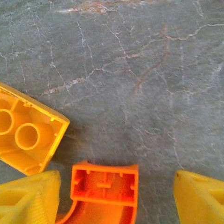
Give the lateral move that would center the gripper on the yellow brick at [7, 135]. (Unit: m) Estimate: 0.057 m left.
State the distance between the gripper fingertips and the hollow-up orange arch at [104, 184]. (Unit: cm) 1.0 cm in a straight line.
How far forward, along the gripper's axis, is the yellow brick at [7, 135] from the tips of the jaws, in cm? 1.1 cm ahead.
